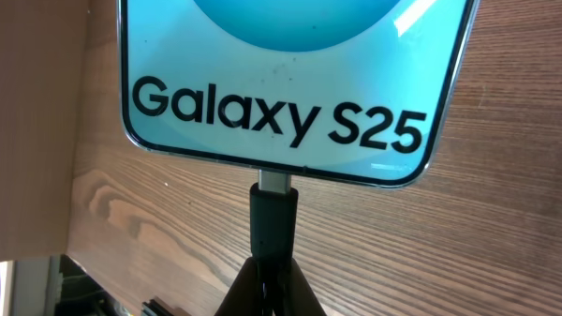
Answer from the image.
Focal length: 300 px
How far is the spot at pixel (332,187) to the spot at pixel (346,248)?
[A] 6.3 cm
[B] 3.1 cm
A
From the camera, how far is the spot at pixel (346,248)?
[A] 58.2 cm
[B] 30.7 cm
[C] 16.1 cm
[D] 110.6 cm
B
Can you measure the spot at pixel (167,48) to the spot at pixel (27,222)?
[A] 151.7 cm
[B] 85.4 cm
B
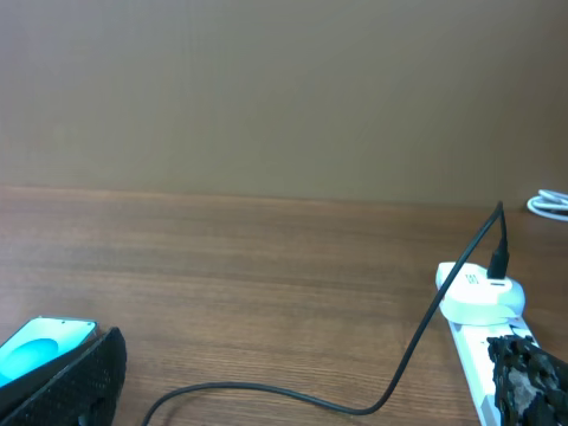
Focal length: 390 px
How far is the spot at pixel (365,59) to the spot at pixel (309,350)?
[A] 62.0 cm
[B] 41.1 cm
B
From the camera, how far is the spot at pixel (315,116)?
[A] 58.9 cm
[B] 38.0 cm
A
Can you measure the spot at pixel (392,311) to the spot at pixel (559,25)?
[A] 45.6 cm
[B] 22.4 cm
A
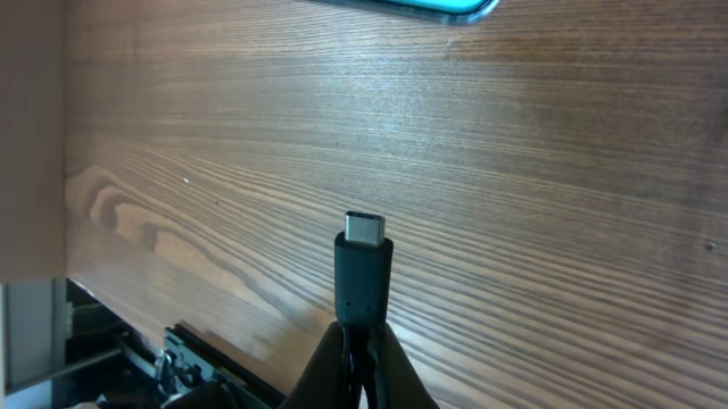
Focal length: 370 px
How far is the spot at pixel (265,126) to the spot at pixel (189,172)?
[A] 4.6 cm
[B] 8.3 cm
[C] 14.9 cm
C
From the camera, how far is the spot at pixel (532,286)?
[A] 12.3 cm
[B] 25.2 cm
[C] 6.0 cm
B
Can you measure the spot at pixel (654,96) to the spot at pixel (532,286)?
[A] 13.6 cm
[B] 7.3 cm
A
